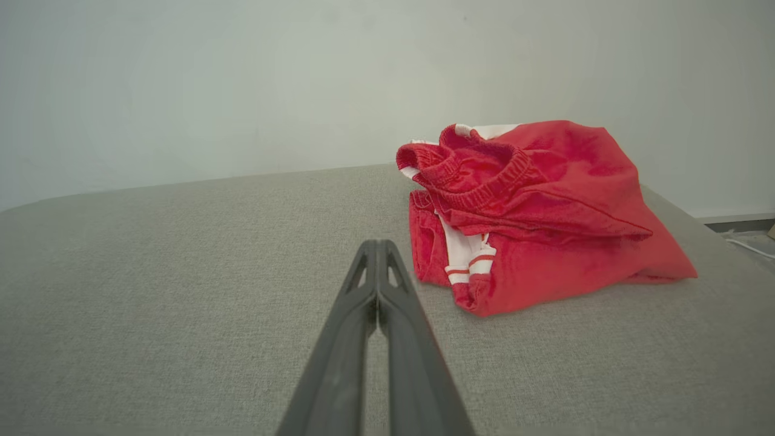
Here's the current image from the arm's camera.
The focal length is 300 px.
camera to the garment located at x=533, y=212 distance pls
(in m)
0.22m
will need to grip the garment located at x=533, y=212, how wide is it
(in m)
0.19m
